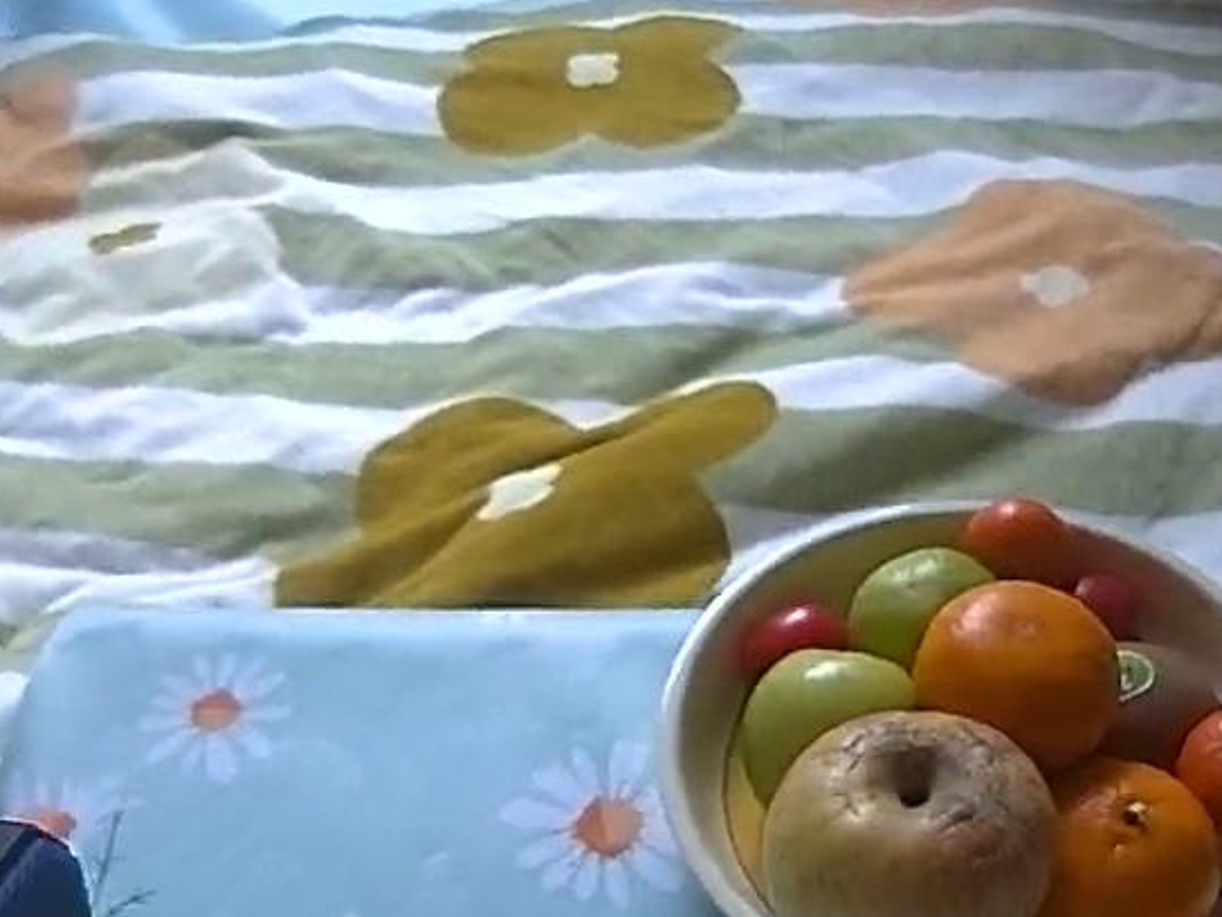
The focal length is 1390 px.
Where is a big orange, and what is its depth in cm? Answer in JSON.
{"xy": [1016, 655], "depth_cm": 35.7}
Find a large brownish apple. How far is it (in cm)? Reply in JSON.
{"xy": [904, 848], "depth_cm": 30.4}
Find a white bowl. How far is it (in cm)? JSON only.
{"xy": [715, 816], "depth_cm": 39.5}
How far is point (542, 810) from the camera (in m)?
0.417
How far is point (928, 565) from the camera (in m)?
0.420
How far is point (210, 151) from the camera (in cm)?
110.3
